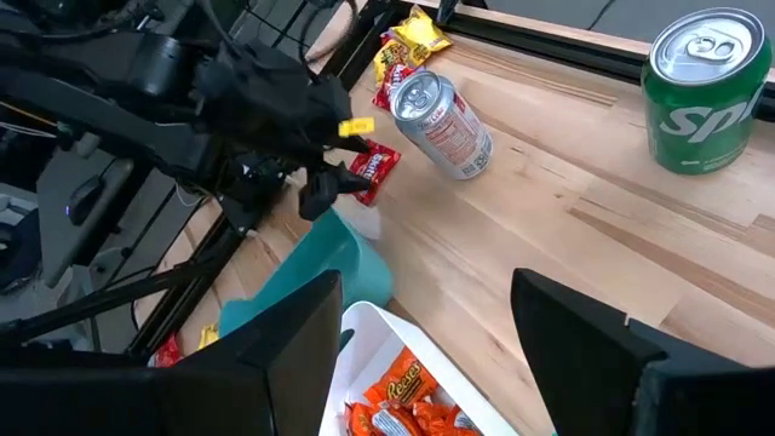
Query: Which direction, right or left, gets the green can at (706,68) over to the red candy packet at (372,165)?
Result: left
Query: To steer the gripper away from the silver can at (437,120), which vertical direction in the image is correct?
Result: down
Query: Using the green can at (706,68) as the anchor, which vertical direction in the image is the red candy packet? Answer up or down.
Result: down
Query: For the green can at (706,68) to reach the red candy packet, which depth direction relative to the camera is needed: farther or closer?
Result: farther
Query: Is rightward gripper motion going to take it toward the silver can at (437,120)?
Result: yes
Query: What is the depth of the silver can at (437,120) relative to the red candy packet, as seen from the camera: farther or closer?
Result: closer
